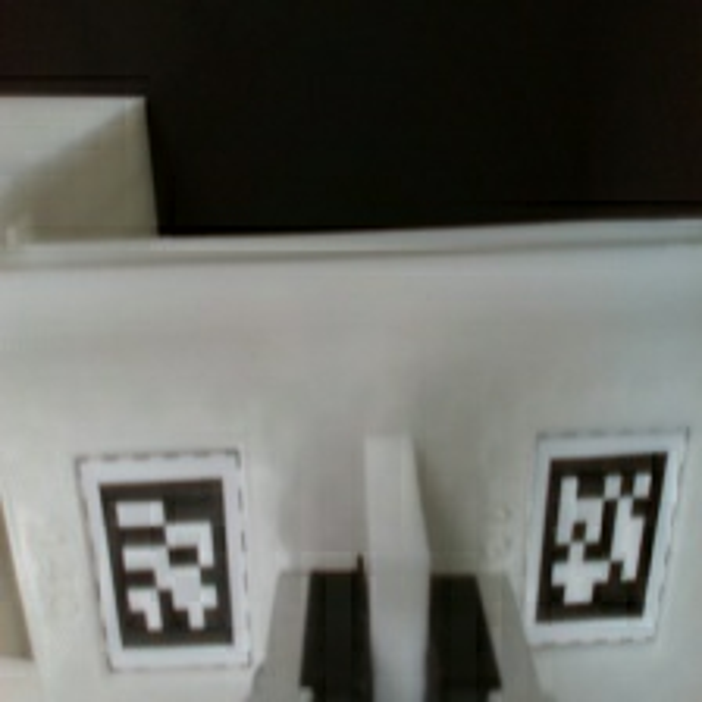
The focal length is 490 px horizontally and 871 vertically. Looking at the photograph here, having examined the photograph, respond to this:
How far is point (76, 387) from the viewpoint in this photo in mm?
101

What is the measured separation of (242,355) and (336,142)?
1.75 inches

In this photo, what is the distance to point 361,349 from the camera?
0.330 feet

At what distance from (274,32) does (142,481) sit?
0.219 ft

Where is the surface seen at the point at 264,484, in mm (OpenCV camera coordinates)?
(-20, 17, 107)

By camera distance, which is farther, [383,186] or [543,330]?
[383,186]

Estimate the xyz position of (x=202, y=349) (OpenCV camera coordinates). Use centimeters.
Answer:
(-3.1, 0.0, 10.0)

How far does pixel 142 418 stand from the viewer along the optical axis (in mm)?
103

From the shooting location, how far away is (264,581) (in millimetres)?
112

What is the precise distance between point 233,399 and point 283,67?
5.0 cm

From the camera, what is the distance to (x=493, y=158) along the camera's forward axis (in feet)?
0.413

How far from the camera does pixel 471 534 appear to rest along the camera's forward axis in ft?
0.363

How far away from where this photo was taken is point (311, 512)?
0.357 feet

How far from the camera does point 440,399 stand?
0.103 meters

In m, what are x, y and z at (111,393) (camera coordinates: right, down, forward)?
(-0.050, 0.006, 0.102)

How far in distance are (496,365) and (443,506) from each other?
2.1cm

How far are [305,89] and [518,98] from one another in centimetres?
5.3

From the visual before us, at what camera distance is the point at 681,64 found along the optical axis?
0.119 m

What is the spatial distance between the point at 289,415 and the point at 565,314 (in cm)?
5.7
